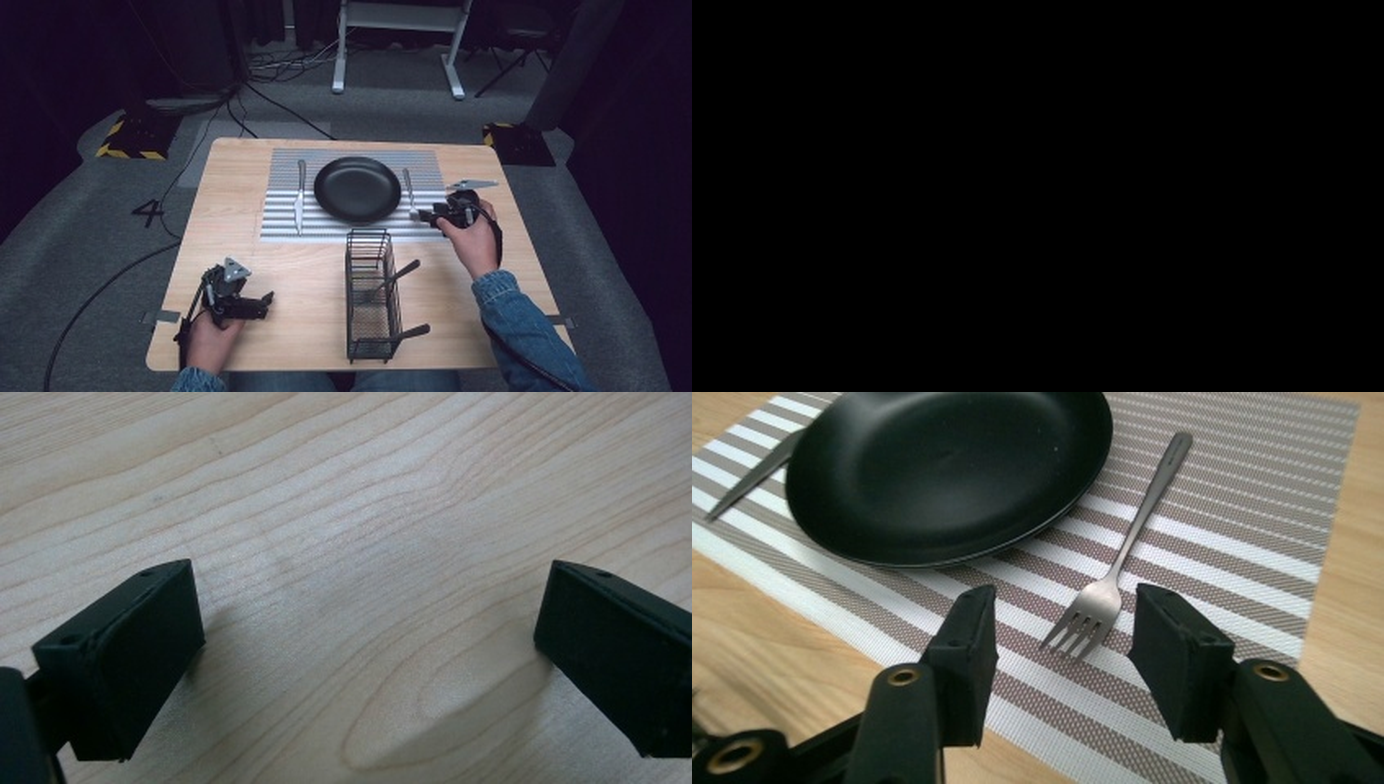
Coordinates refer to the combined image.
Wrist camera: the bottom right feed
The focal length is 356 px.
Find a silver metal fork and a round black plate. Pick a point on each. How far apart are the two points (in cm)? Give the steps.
Silver metal fork: at (1117, 567), depth ≈ 19.3 cm
Round black plate: at (937, 469), depth ≈ 24.0 cm
Offset in the image plane ≈ 13.1 cm
Depth offset = 24.0 − 19.3 = 4.7 cm
Straight-line distance = √(offset in the image plane² + depth offset²) = √(13.1² + 4.7²) = 13.9 cm
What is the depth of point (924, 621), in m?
0.19
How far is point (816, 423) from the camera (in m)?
0.25
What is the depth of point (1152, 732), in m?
0.15
